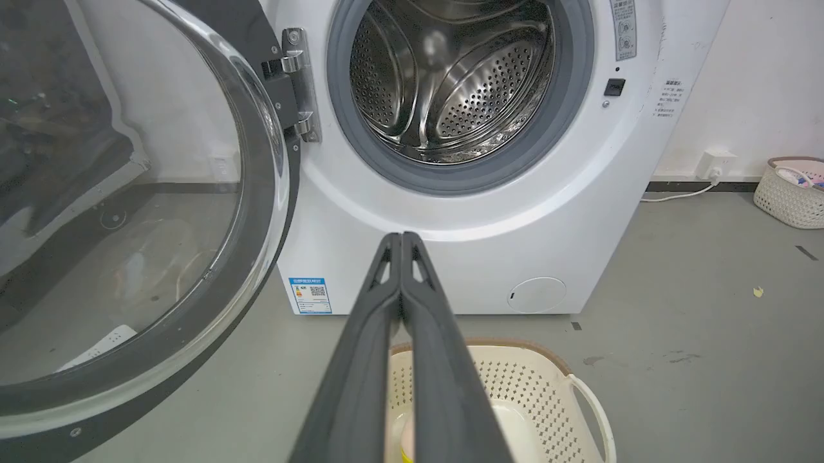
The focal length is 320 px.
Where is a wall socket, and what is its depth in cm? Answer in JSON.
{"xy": [716, 159], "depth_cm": 98.1}
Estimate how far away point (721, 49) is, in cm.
81.5
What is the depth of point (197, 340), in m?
0.252
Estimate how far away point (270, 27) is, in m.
0.317
